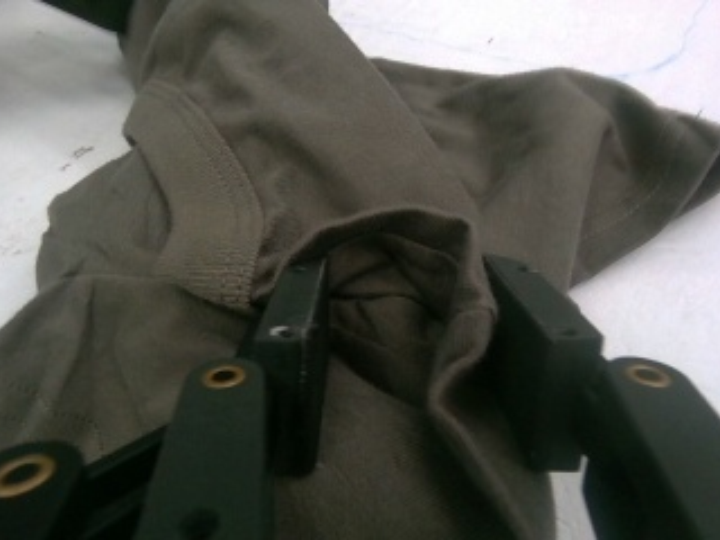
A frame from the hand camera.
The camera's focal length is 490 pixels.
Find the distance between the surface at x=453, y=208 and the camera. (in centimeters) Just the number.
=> 12.1
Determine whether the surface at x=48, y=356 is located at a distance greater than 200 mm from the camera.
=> Nope
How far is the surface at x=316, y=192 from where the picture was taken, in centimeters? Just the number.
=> 13.5
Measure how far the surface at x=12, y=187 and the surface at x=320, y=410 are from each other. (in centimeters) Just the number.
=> 17.6
